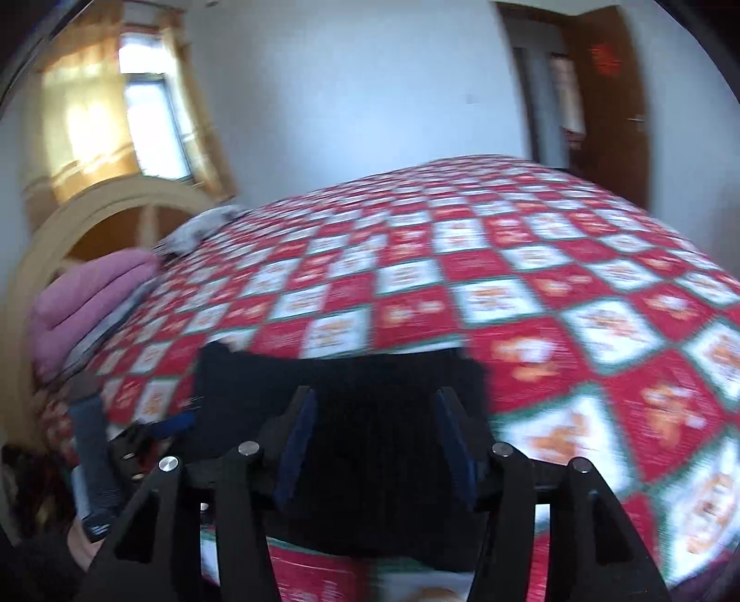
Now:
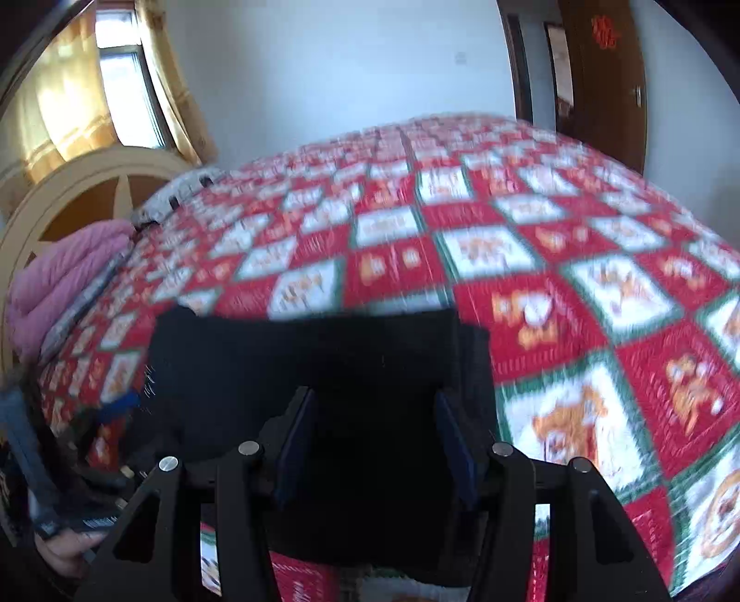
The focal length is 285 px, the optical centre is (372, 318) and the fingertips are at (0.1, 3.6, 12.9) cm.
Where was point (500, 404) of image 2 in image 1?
[500, 427]
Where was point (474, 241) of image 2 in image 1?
[485, 290]
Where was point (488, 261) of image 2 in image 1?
[497, 308]
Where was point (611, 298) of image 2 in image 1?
[602, 336]
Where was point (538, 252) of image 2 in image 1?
[541, 297]
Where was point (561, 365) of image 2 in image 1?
[554, 395]
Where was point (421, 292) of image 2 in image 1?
[439, 336]
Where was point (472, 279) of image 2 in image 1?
[483, 324]
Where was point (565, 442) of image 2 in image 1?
[556, 456]
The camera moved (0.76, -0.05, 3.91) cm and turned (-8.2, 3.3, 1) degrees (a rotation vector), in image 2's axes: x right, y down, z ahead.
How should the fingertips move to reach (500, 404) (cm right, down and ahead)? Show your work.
Same point in image 1: (500, 427)
Lens distortion: too large to triangulate
Depth: about 14.7 cm
Right of the camera: about 7.4 cm
Down from the camera: about 4.9 cm
Offset = (right, down, depth) - fingertips = (7.4, 4.9, 14.7) - (0.1, 3.6, 12.9) = (7.3, 1.3, 1.8) cm
Between the fingers? no
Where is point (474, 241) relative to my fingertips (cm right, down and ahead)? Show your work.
Same point in image 1: (485, 290)
Lens distortion: small
Without the rotation = (485, 290) rotated by (8.2, -3.3, -1) degrees = (468, 247)
Disparity in x = 468 - 474 = -6 px, too small to triangulate
Depth: about 26.6 cm
Right of the camera: about 10.2 cm
Down from the camera: about -7.7 cm
Offset = (right, down, depth) - fingertips = (10.2, -7.7, 26.6) - (0.1, 3.6, 12.9) = (10.1, -11.3, 13.7) cm
Between the fingers? no
